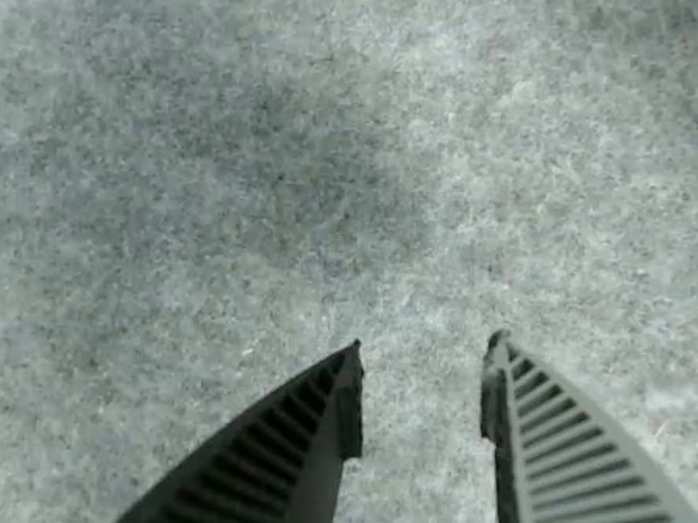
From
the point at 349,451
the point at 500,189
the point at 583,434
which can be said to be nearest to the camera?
the point at 583,434

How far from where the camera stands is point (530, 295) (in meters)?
0.16

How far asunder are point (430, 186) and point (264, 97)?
4.7cm

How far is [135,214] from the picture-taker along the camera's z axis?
0.18 metres

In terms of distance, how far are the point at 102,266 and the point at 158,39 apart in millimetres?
59

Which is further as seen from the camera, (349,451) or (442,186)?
(442,186)

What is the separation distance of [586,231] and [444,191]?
0.114 feet

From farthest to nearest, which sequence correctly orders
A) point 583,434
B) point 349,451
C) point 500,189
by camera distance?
1. point 500,189
2. point 349,451
3. point 583,434

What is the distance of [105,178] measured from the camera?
18.3cm

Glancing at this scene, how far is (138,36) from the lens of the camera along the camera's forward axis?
0.18 metres

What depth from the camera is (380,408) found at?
0.17m

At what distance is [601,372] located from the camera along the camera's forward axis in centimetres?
16.0

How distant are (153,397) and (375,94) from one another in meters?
0.09

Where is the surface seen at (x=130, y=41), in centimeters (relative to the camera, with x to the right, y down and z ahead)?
(-5.5, -5.5, 18.3)

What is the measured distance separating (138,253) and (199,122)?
0.119 feet

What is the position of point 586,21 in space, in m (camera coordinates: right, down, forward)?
(0.056, -0.057, 0.162)

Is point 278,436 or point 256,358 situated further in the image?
point 256,358

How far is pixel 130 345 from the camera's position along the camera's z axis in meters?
0.18

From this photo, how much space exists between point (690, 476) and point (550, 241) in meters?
0.06

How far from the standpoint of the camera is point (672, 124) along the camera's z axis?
158mm

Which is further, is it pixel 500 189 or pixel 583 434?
pixel 500 189

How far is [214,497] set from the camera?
0.09m

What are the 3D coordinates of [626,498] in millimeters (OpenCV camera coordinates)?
(32, 27, 80)
